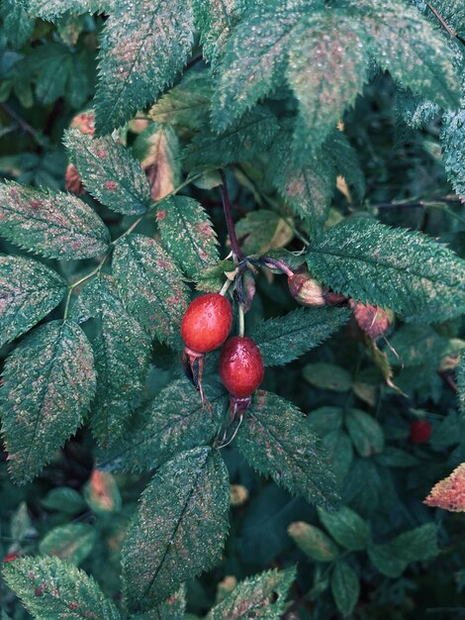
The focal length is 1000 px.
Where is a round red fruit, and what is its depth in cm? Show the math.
Location: (240, 366)
Endpoints: (239, 336), (242, 397)
Size in pixels = √((242 − 239)² + (397 − 336)²) = 61 px
Real size ≈ 1.8 cm
Depth = focal length × real size ÷ size in pixels = 1000 × 1.8 ÷ 61 = 29.5 cm
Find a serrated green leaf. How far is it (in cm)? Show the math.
Location: (113, 357)
Endpoints: (107, 275), (119, 438)
Size in pixels = √((119 − 107)² + (438 − 275)²) = 163 px
Real size ≈ 4.8 cm
Depth = focal length × real size ÷ size in pixels = 1000 × 4.8 ÷ 163 = 29.4 cm
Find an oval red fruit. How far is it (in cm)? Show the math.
Location: (207, 323)
Endpoints: (193, 350), (221, 295)
Size in pixels = √((221 − 193)² + (350 − 295)²) = 62 px
Real size ≈ 1.7 cm
Depth = focal length × real size ÷ size in pixels = 1000 × 1.7 ÷ 62 = 27.4 cm
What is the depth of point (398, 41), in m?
0.26
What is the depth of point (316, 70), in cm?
25.3
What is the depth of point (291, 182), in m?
0.33
